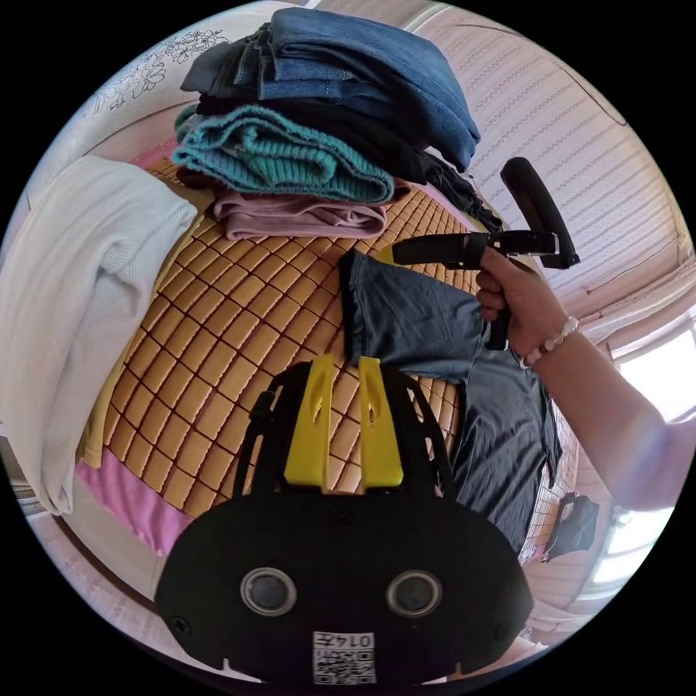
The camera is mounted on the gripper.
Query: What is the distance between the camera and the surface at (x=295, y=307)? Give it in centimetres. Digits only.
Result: 23.5
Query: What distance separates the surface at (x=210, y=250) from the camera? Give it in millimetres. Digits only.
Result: 209
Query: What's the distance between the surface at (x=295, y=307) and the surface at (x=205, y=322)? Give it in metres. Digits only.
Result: 0.106
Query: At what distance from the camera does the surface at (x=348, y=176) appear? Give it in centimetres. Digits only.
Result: 18.7
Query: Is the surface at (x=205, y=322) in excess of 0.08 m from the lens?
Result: yes
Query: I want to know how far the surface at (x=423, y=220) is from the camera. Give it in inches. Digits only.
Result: 17.6
